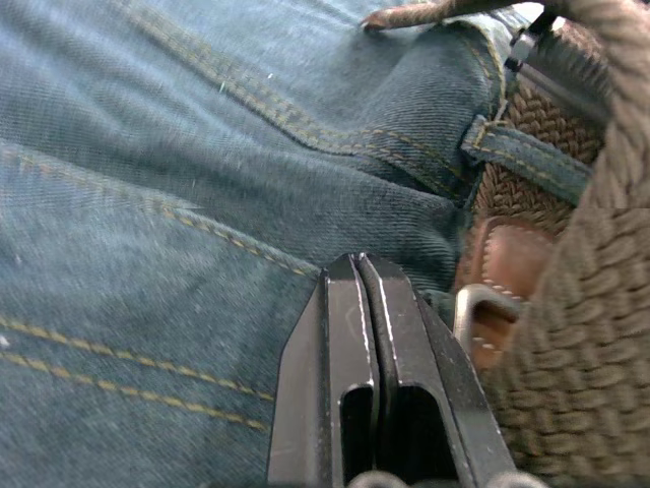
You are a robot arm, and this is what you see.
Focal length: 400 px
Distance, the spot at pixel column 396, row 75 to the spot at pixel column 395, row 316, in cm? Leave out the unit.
11.2
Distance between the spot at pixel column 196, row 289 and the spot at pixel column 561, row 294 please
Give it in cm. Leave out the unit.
7.1
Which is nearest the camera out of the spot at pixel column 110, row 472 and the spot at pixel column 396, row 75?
spot at pixel column 110, row 472
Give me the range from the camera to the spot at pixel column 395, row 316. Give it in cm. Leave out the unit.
6.8
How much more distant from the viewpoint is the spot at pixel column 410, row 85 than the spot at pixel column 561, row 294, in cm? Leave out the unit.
6.6
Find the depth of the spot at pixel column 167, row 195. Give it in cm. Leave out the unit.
9.8
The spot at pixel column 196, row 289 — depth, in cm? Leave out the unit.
8.7
